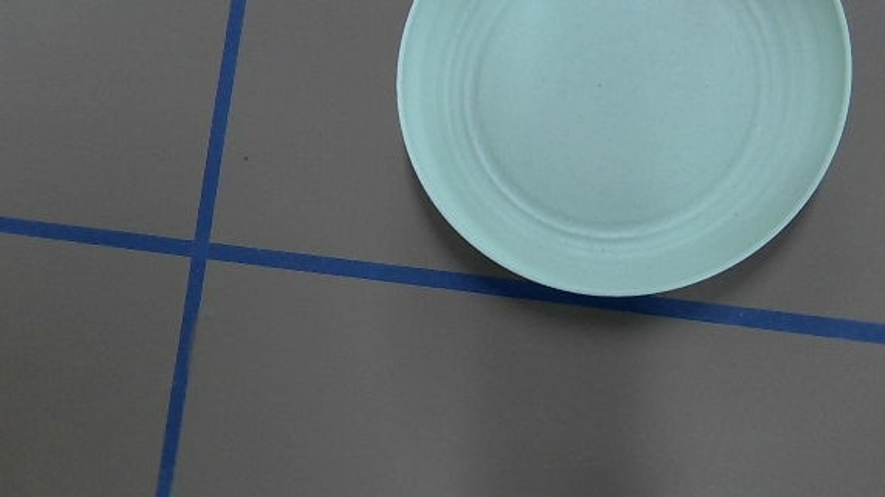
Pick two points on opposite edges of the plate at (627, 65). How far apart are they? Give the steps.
Actual size ≈ 23.0 cm
Edge pixels: (398, 79), (850, 79)
Size in the image = 850 - 398 = 452 px
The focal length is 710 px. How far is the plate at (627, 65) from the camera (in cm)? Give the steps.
Distance = focal length · actual size / size in the image = 710 · 23.0 / 452 = 36.1 cm
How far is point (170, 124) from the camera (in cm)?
44.2
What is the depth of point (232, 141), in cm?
43.4
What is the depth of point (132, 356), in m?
0.435
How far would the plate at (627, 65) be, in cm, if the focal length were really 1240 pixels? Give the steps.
Distance = focal length · actual size / size in the image = 1240 · 23.0 / 452 = 63.1 cm
